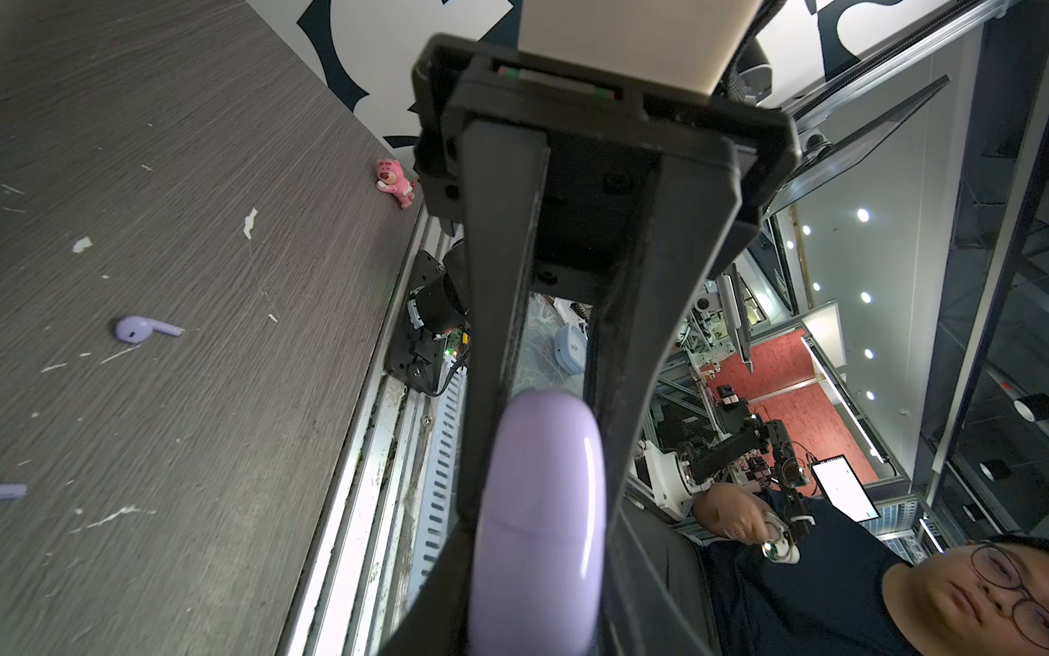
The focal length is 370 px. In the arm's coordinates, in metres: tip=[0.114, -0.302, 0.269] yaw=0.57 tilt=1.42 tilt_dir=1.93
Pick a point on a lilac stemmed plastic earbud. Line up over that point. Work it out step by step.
Lilac stemmed plastic earbud: pixel (147, 331)
Going straight down, the gripper lands at: (145, 653)
Error right in the image ≈ -0.098 m
Error up in the image ≈ 0.139 m
Image right, in the arm's axes = (cos(yaw), sin(yaw)) = (cos(0.57), sin(0.57)) = (0.842, 0.540)
Image up, in the arm's axes = (-sin(yaw), cos(yaw)) = (-0.540, 0.842)
Move = error right × image right + error up × image up = -0.098 × (0.842, 0.540) + 0.139 × (-0.540, 0.842) = (-0.158, 0.064) m
Target = tip + move = (0.114, -0.302) + (-0.158, 0.064) = (-0.044, -0.238) m
Length of the move = √((-0.158)² + 0.064²) = 0.170 m
Lined up to begin with (within 0.02 m)? 0.170 ≥ 0.02, so no
